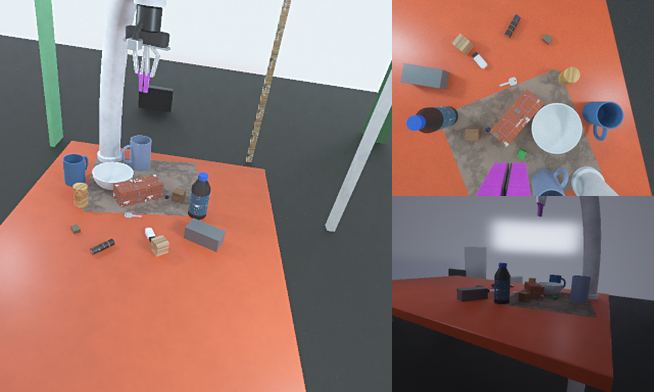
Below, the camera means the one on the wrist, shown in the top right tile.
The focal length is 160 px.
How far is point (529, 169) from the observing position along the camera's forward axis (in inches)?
17.91

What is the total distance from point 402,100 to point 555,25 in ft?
1.623

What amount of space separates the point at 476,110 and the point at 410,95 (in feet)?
0.638

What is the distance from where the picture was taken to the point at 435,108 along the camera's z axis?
0.366 m

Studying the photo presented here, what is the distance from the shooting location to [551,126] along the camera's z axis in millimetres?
454

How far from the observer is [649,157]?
3.704ft

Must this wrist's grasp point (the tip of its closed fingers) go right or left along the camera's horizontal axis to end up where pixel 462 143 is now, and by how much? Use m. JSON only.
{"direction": "left", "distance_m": 0.165}

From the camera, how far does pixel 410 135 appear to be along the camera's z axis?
45.3 centimetres

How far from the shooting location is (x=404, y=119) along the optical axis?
1.490ft

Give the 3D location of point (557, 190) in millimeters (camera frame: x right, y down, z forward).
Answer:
(77, 206, 350)

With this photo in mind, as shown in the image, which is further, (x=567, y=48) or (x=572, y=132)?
(x=567, y=48)

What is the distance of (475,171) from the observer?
45.3cm

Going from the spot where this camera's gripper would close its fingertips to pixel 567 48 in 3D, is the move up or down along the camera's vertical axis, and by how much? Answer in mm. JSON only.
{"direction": "up", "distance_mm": 196}

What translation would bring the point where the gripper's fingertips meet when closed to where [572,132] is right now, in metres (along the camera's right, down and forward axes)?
(0.147, 0.046, 0.323)

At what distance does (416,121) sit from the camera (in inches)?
12.22

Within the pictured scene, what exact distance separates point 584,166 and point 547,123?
164 mm

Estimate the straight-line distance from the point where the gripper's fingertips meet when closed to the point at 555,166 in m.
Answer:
0.389

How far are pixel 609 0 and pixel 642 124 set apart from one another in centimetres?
93.4

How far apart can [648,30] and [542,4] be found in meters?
1.114

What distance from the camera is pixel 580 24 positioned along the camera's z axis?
1.531 ft

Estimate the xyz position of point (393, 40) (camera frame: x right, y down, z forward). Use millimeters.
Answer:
(-375, -168, 459)

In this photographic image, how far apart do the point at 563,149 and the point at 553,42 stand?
30.6 cm

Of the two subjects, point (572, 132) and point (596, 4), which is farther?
point (596, 4)

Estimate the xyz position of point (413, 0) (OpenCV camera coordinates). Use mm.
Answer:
(-320, -285, 462)
